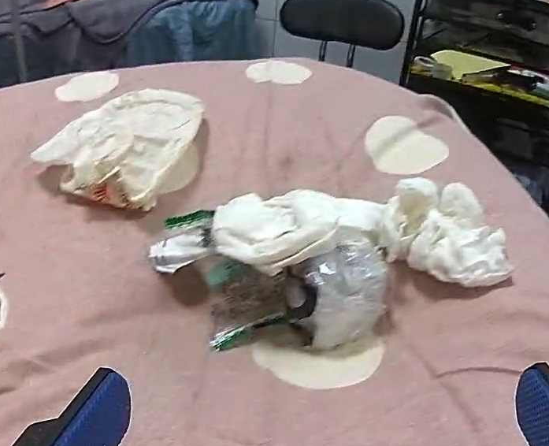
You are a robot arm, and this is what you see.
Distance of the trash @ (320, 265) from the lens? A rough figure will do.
23 cm.
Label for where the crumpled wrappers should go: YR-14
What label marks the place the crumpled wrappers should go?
YR-14
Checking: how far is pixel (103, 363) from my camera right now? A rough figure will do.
20 cm.
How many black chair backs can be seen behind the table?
There is one black chair back.
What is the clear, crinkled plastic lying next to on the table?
It is next to a clear wrapper with green edges.
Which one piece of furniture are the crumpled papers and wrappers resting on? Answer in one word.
Table
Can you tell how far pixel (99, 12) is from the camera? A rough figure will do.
79 cm.
